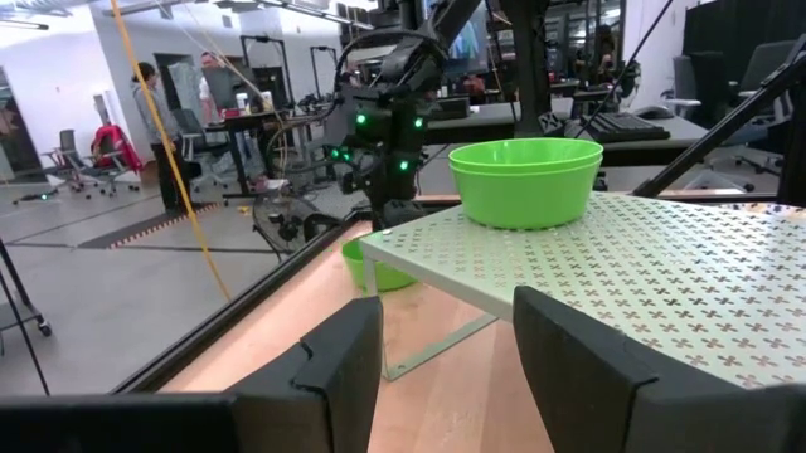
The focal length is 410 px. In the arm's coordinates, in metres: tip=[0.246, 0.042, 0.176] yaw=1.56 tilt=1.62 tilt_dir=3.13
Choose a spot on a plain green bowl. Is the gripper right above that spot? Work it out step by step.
Plain green bowl: at (513, 201)
Where the gripper would land: below the picture
Offset right in the picture ≈ 0.062 m
Offset up in the picture ≈ 0.182 m
Picture right, in the arm's axes = (cos(yaw), sin(yaw)) = (cos(1.56), sin(1.56)) = (0.011, 1.000)
Picture up, in the arm's axes = (-sin(yaw), cos(yaw)) = (-1.000, 0.011)
Move = offset right × picture right + offset up × picture up = 0.062 × (0.011, 1.000) + 0.182 × (-1.000, 0.011) = (-0.181, 0.064) m
New position = tip + move = (0.246, 0.042) + (-0.181, 0.064) = (0.065, 0.106) m
Distance to move = √((-0.181)² + 0.064²) = 0.192 m
Lined up (within 0.02 m)? 0.192 ≥ 0.02, so no
